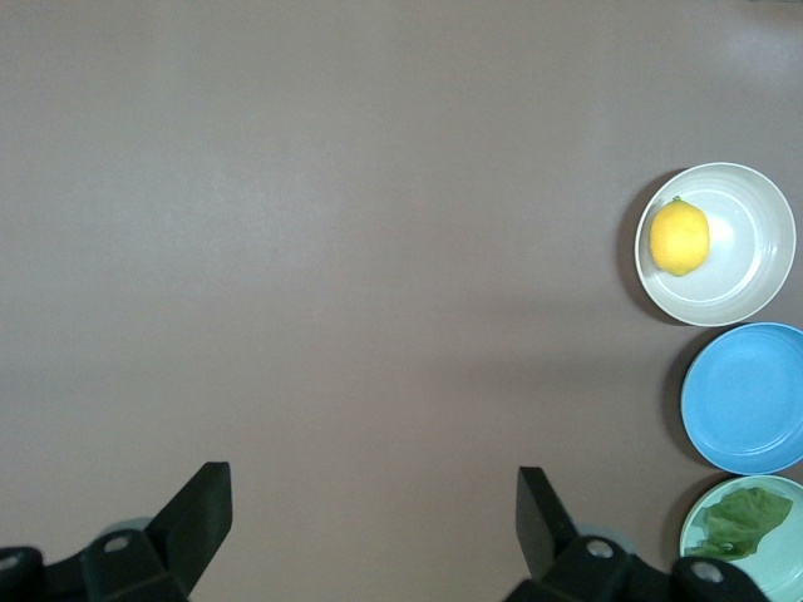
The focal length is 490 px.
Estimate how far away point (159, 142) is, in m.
0.58
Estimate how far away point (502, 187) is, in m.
0.59
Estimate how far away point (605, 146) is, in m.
0.59
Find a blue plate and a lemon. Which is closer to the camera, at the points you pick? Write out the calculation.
Blue plate: pixel (743, 385), depth ≈ 61.9 cm
Lemon: pixel (679, 232), depth ≈ 54.4 cm
Comparison: 54.4 < 61.9
Closer: lemon
